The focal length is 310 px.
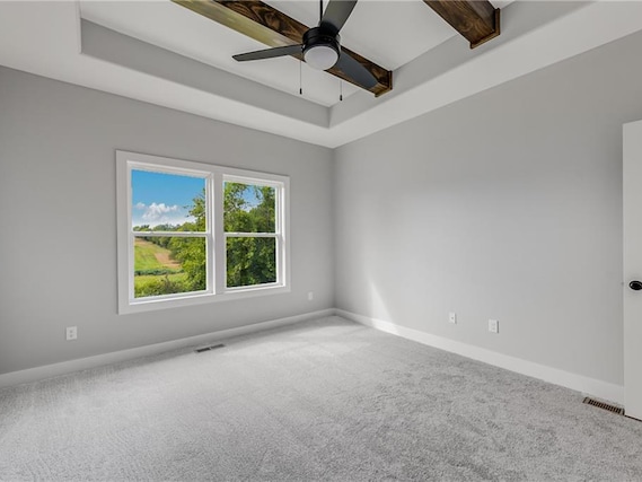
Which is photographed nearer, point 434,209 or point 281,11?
point 281,11

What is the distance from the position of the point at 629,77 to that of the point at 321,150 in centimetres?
340

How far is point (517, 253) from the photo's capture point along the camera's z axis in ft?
9.67

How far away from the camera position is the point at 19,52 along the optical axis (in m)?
2.34

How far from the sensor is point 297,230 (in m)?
4.57

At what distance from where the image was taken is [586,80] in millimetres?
2534

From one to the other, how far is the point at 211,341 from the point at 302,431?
2.05 m

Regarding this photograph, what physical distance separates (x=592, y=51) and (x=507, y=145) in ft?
2.79

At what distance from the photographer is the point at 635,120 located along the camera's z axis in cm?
233

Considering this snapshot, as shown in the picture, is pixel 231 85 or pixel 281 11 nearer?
pixel 281 11

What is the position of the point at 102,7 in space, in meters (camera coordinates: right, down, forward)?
(-1.70, -1.81, 2.31)

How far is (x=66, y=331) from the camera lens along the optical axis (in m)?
2.80

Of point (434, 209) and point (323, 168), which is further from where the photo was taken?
point (323, 168)

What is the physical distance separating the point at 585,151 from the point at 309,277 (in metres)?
3.41

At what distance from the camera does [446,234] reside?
138 inches

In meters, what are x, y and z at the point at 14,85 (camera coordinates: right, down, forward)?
(-2.67, -1.36, 2.56)

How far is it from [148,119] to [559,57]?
3902mm

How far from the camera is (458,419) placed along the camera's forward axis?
2170mm

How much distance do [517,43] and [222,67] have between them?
266 centimetres

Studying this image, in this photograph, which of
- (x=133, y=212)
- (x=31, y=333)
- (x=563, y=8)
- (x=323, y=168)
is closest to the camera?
(x=563, y=8)

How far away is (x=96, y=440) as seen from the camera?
1.87 meters

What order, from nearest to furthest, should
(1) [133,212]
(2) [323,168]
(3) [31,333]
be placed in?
(3) [31,333] < (1) [133,212] < (2) [323,168]

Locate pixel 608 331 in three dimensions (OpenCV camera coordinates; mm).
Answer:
(2241, 705, 2468)
